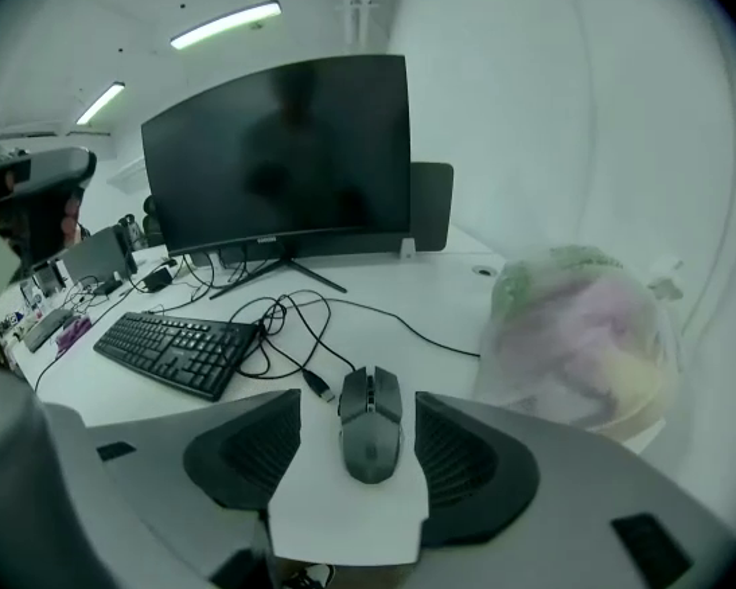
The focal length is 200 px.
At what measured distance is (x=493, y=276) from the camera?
488mm

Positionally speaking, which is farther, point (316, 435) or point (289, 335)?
point (289, 335)

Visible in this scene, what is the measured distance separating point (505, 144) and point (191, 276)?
1.122 meters

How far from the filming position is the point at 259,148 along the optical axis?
31.7 centimetres

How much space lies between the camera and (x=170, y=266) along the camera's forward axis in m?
0.548

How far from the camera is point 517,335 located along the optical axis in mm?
200

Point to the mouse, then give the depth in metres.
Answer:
(369, 421), 0.162 metres

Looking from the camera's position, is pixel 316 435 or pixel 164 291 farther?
pixel 164 291

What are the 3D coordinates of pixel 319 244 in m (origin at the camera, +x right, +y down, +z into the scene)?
(-0.135, -0.142, 0.550)

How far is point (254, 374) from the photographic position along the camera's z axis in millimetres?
250

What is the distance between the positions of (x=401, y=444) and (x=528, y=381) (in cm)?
14.3

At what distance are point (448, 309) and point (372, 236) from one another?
290mm

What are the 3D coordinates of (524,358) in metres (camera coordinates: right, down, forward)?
(0.161, 0.064, 0.177)

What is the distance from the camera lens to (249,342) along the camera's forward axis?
28.4cm

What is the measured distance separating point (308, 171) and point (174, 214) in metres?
0.354

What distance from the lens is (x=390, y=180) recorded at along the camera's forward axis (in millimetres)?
372

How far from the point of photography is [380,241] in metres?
0.555

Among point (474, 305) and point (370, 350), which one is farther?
point (474, 305)
